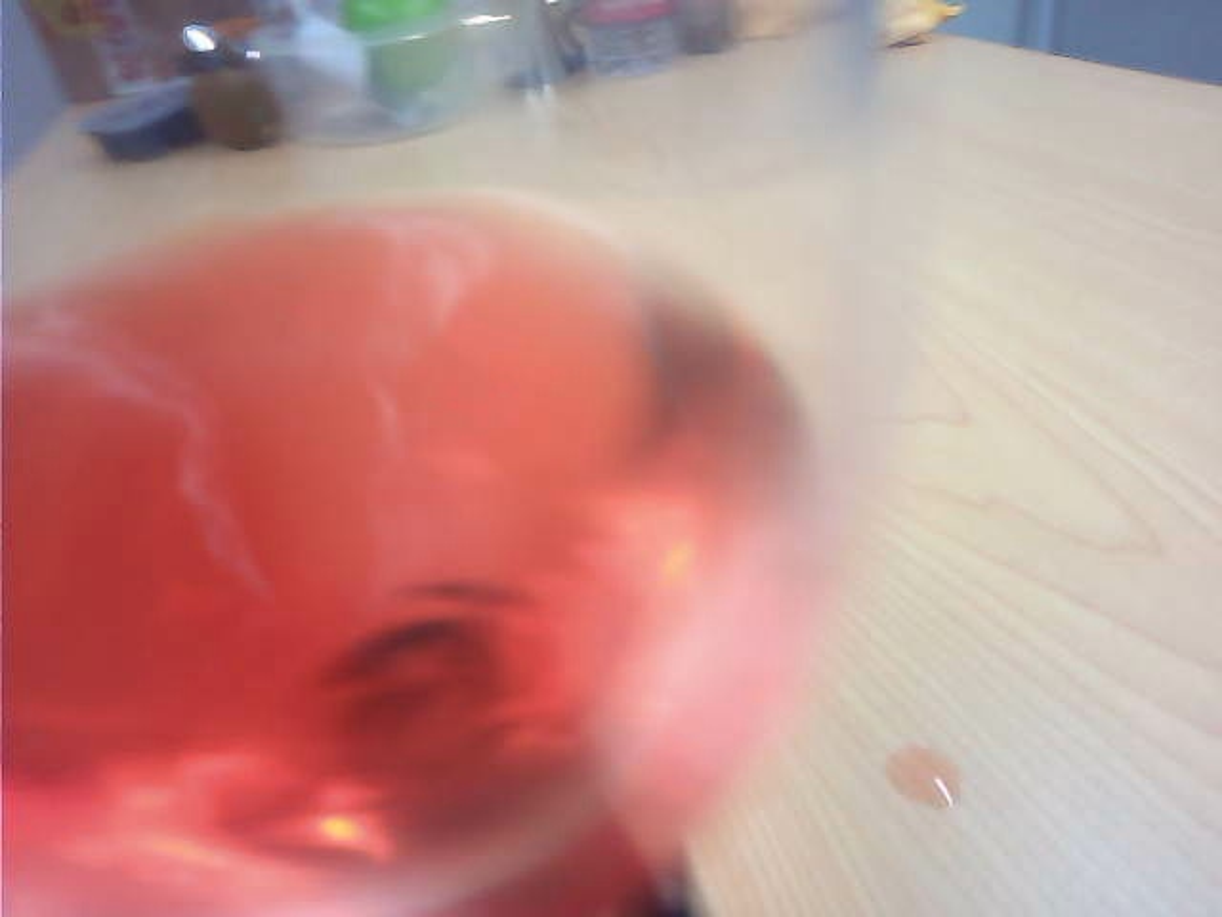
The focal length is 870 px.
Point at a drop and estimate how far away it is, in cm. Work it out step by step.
Location: (923, 774)
Edge pixels: (916, 801), (931, 749)
Size in pixels = √((931 − 916)² + (801 − 749)²) = 54 px
Real size ≈ 1.2 cm
Depth = focal length × real size ÷ size in pixels = 870 × 1.2 ÷ 54 = 19.3 cm
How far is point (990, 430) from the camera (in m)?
0.272
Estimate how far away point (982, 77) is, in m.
0.642
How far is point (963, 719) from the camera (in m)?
0.186
